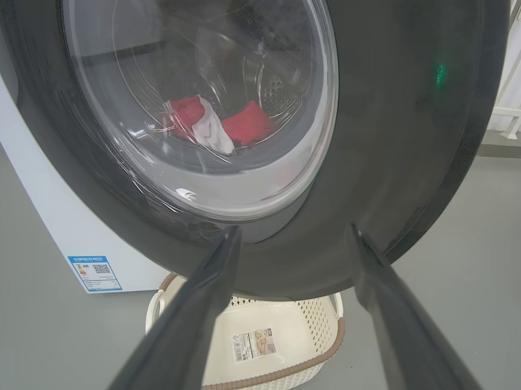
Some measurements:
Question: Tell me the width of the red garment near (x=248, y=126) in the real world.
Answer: I'd say 7.2 centimetres.

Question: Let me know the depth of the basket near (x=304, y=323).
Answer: It's roughly 53.7 centimetres from the lens.

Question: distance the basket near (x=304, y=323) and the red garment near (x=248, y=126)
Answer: About 39.9 centimetres.

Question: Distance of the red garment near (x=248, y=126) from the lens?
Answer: The red garment near (x=248, y=126) sits about 45.8 centimetres away.

